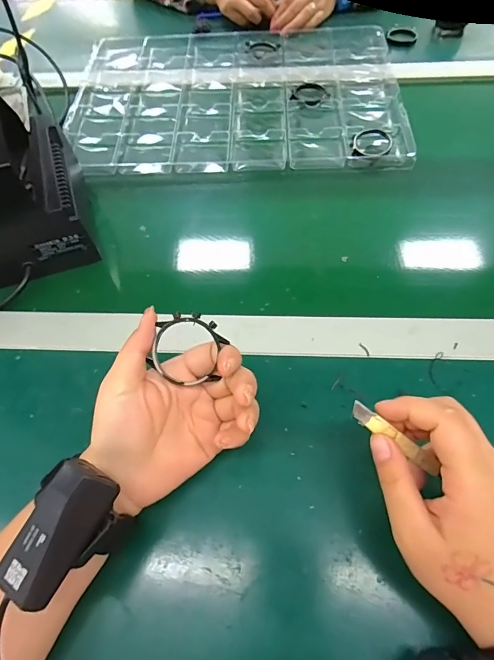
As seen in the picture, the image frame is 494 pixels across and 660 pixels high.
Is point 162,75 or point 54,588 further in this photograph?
point 162,75

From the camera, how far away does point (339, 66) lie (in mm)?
572

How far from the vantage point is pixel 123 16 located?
764mm

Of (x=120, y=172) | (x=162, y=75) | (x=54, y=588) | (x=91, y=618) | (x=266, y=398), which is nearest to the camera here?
(x=54, y=588)

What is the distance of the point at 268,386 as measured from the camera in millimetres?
334

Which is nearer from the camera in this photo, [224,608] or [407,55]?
[224,608]

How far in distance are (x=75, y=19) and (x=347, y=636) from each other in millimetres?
974

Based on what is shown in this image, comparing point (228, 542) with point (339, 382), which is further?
point (339, 382)

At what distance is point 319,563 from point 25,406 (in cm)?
26.4

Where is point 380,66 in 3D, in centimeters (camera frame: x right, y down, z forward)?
(19.3, -38.1, 57.4)

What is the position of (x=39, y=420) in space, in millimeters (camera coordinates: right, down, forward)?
(-175, 76, 333)

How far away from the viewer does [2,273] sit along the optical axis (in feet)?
1.307

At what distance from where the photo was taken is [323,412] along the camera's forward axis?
32.2 cm

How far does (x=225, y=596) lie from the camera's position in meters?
0.264

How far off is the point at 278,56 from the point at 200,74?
120 mm

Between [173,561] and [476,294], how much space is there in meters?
1.381

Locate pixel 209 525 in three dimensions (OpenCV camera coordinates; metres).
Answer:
(-0.027, 0.140, 0.284)

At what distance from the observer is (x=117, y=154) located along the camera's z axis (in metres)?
0.513

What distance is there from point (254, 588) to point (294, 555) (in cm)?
3.4

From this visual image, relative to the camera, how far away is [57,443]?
33.5 centimetres

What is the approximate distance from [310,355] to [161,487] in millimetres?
163

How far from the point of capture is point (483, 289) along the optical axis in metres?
1.332

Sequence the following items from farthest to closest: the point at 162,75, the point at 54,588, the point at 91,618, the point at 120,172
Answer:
the point at 162,75 → the point at 120,172 → the point at 91,618 → the point at 54,588
